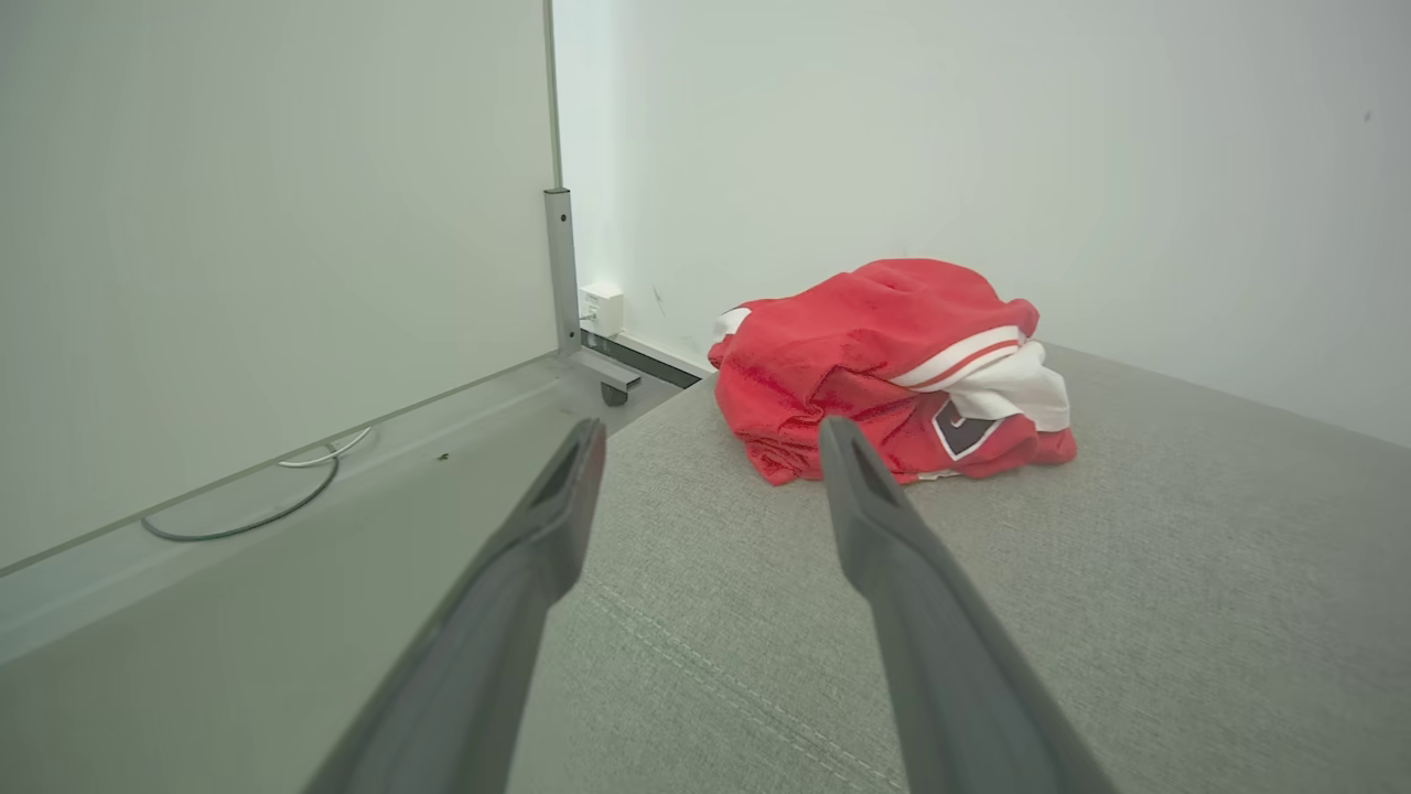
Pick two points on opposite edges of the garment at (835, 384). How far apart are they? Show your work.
Actual size ≈ 18.3 cm
Edge pixels: (719, 404), (1043, 350)
Size in pixels = sqrt((1043 - 719)^2 + (404 - 350)^2) = 328 px
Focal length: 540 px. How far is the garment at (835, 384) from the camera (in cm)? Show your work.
Depth = focal length * actual size / size in pixels = 540 * 18.3 / 328 = 30.1 cm
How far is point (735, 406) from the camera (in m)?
0.313
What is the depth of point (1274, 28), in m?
0.470
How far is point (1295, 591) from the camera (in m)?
0.240
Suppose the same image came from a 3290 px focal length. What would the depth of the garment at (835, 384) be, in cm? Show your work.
Depth = focal length * actual size / size in pixels = 3290 * 18.3 / 328 = 183.6 cm
